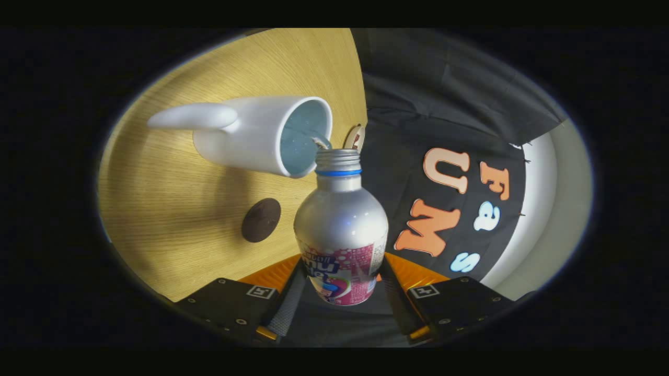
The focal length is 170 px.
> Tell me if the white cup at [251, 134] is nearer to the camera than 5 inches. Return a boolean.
true
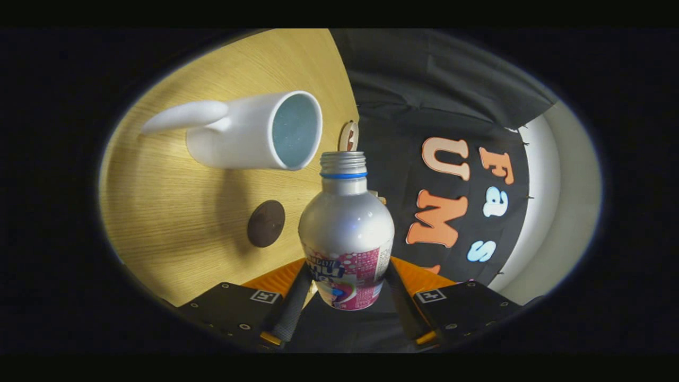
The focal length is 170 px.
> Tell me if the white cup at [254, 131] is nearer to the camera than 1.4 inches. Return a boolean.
false
